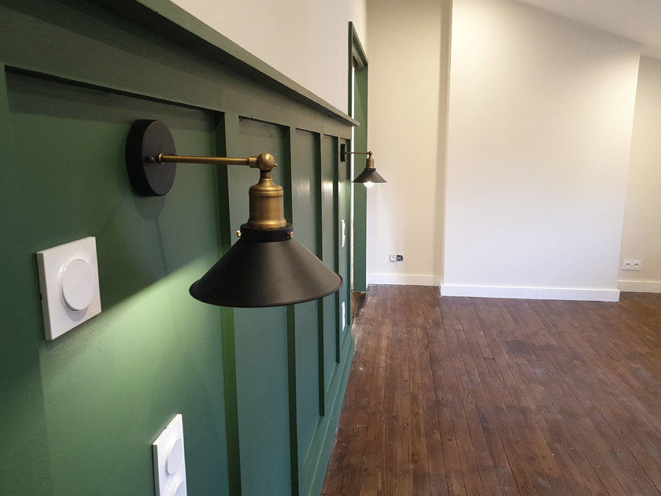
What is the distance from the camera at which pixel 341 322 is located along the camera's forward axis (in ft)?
10.0

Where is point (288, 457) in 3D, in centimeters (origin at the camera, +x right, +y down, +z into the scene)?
(-15, 75, 173)

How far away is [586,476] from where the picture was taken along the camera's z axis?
7.33 feet

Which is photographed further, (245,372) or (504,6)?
(504,6)

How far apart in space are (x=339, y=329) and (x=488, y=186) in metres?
2.67

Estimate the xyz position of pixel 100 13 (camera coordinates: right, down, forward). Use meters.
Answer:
(-0.27, -0.28, 0.57)

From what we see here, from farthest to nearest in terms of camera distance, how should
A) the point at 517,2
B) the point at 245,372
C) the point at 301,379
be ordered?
the point at 517,2
the point at 301,379
the point at 245,372

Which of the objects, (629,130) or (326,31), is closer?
(326,31)

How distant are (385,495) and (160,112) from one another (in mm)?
1965

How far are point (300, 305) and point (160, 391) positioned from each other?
1036mm

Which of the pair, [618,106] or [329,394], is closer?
[329,394]

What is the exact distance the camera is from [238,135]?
1110 mm

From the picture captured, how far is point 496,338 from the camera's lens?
392cm

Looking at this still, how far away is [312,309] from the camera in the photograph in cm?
212

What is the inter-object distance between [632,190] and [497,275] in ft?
5.35

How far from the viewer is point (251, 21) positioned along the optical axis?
1.21 metres

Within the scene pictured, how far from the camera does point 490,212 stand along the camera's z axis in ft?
16.0

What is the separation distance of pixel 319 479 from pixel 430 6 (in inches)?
180

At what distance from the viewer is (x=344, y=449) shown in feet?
8.09

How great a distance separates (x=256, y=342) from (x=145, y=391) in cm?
58

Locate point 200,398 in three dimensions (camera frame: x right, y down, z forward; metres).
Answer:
(-0.27, 0.31, 0.98)

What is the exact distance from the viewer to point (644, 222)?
5.00 metres

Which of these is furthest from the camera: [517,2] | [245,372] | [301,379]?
[517,2]
